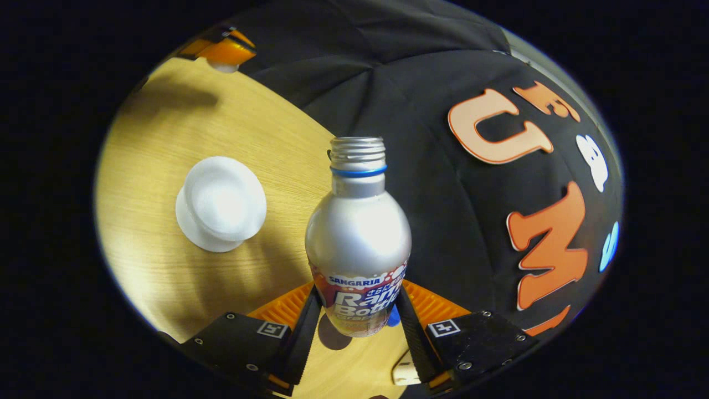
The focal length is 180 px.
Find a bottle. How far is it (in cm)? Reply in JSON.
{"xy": [358, 233], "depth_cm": 7.4}
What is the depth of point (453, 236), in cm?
39.2
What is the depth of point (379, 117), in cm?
54.3
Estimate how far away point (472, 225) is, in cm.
36.6
